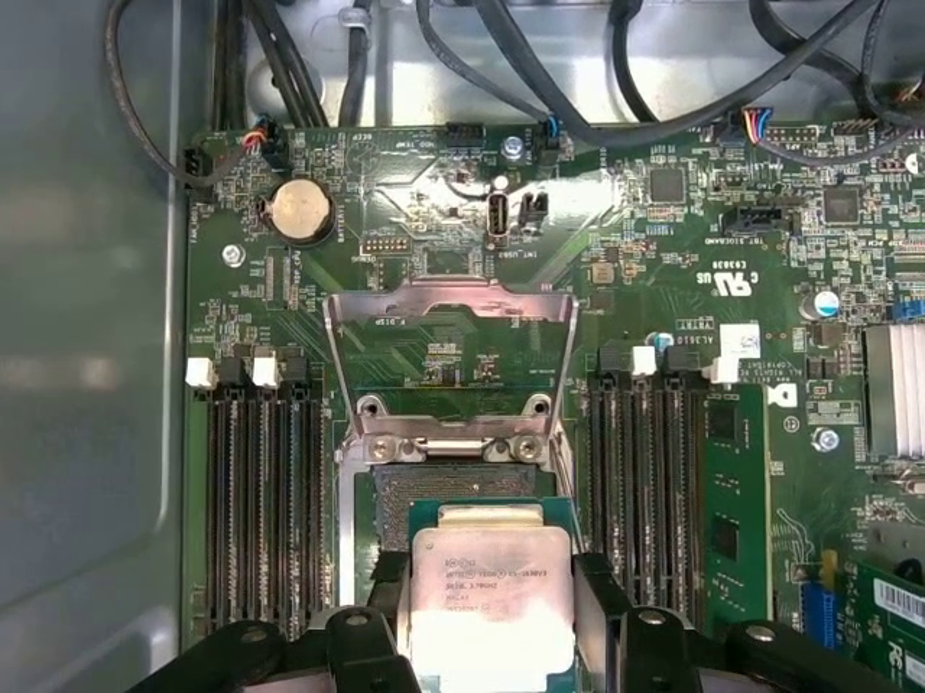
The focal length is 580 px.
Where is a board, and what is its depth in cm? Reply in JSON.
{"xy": [633, 237], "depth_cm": 19.1}
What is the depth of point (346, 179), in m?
0.194
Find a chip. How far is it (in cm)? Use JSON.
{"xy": [843, 198], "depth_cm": 19.0}
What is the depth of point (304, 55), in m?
0.215
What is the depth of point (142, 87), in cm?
17.2
